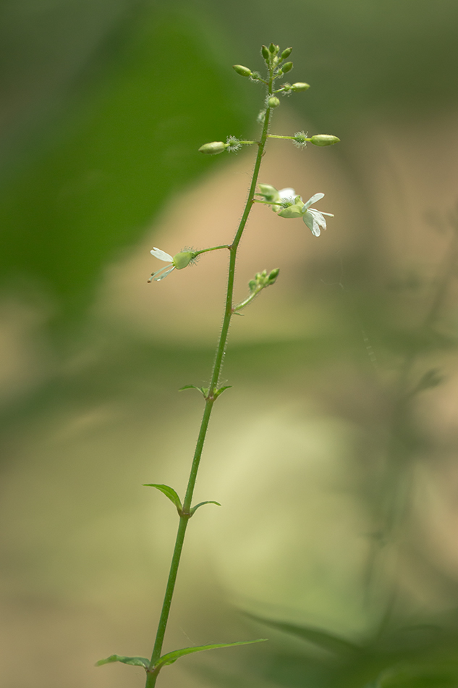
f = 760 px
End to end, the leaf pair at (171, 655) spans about 1.9 centimeters.
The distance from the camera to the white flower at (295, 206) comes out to 8.8 centimeters.
